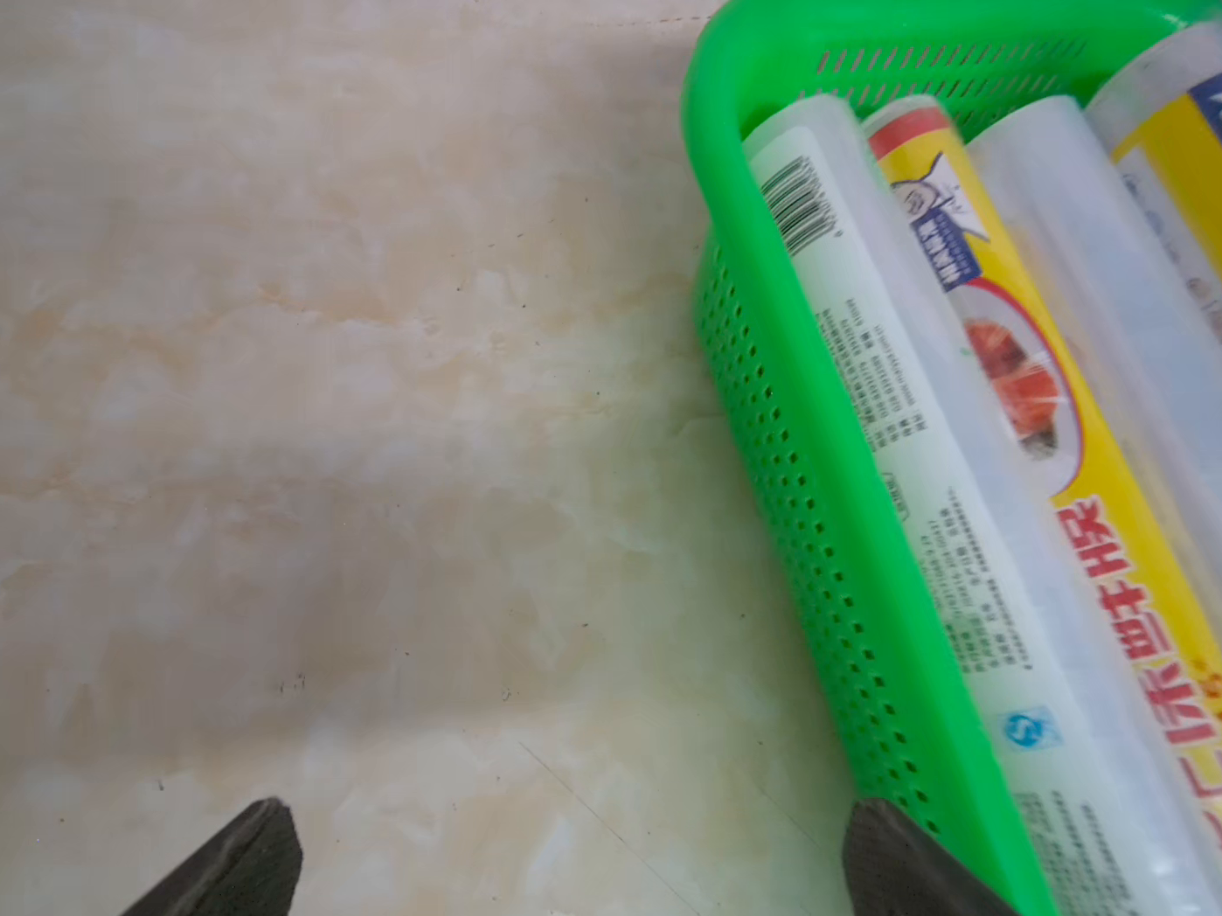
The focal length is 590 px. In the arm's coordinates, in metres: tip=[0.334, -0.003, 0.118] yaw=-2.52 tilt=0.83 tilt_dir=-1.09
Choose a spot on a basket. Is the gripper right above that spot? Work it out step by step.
Basket: pixel (773, 474)
Going straight down, the gripper lands at: (517, 785)
Offset right in the picture ≈ 0.082 m
Offset up in the picture ≈ 0.092 m
Picture right, in the arm's axes = (cos(yaw), sin(yaw)) = (cos(-2.52), sin(-2.52)) = (-0.813, -0.582)
Picture up, in the arm's axes = (-sin(yaw), cos(yaw)) = (0.582, -0.813)
Move = offset right · picture right + offset up · picture up = 0.082 · (-0.813, -0.582) + 0.092 · (0.582, -0.813) = (-0.013, -0.123) m
New position = tip + move = (0.334, -0.003) + (-0.013, -0.123) = (0.321, -0.126) m
Distance to move = √((-0.013)² + (-0.123)²) = 0.124 m
Lined up (within 0.02 m)? 0.124 ≥ 0.02, so no
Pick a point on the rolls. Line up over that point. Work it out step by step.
Rolls: pixel (1009, 509)
Going straight down, the gripper lands at: (517, 785)
Offset right in the picture ≈ 0.117 m
Offset up in the picture ≈ 0.064 m
Picture right, in the arm's axes = (cos(yaw), sin(yaw)) = (cos(-2.52), sin(-2.52)) = (-0.813, -0.582)
Picture up, in the arm's axes = (-sin(yaw), cos(yaw)) = (0.582, -0.813)
Move = offset right · picture right + offset up · picture up = 0.117 · (-0.813, -0.582) + 0.064 · (0.582, -0.813) = (-0.058, -0.120) m
New position = tip + move = (0.334, -0.003) + (-0.058, -0.120) = (0.276, -0.123) m
Distance to move = √((-0.058)² + (-0.120)²) = 0.133 m
Lined up to begin with (within 0.02 m)? 0.133 ≥ 0.02, so no
